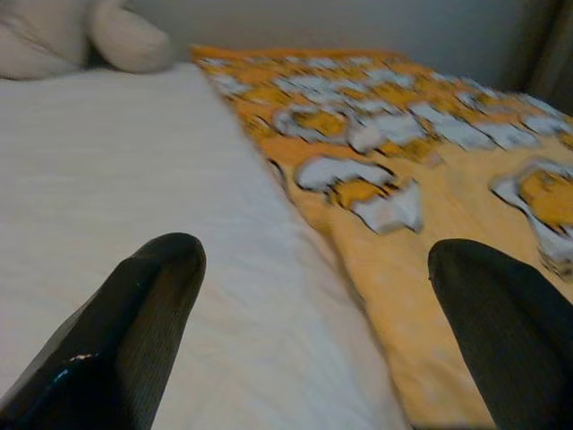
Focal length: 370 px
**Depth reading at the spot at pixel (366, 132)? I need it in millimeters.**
679 mm

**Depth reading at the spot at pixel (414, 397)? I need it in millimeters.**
270 mm

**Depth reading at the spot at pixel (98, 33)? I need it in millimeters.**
940 mm

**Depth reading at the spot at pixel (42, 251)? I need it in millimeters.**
379 mm

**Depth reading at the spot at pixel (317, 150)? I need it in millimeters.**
605 mm

